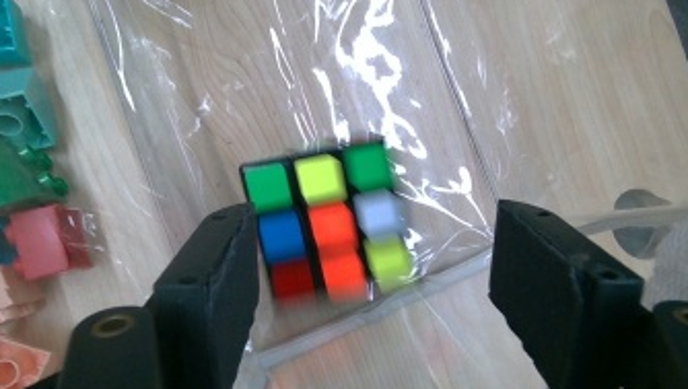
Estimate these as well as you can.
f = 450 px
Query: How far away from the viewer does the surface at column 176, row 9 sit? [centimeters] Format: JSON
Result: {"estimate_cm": 25.9}
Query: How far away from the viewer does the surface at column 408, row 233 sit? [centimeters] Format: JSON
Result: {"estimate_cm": 27.3}
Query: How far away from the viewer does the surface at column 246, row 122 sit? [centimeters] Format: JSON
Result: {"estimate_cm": 26.0}
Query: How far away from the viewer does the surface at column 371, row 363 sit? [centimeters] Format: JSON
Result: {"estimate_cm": 25.9}
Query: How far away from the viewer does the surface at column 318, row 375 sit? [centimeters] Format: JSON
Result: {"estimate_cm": 25.2}
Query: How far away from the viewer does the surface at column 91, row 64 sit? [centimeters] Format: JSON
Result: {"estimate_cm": 24.6}
